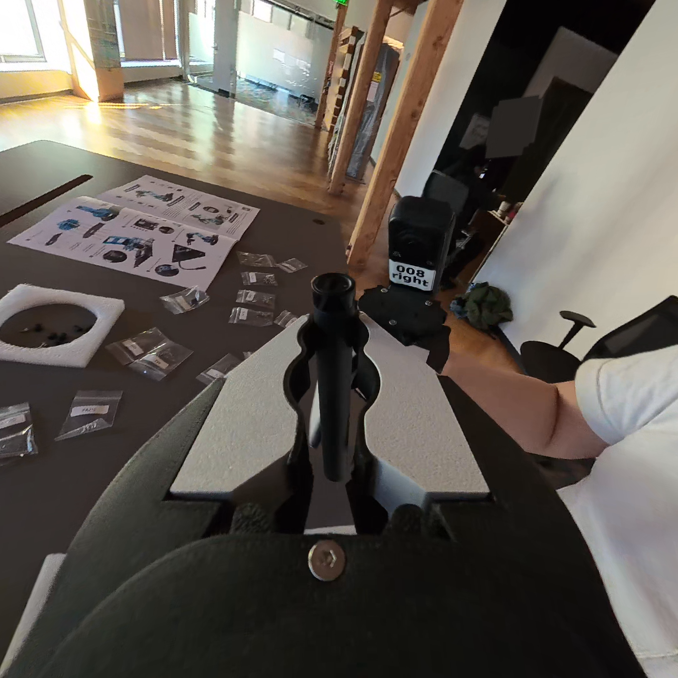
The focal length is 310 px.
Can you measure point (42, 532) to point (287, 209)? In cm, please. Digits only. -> 82.9
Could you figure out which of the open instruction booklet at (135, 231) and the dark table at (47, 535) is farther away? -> open instruction booklet
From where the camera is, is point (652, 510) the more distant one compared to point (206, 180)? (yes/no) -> No
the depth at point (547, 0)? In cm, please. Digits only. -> 370.4
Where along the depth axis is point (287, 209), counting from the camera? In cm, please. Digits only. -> 87.9
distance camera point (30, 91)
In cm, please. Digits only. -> 396.6
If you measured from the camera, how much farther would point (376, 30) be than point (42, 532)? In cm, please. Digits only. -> 341.1
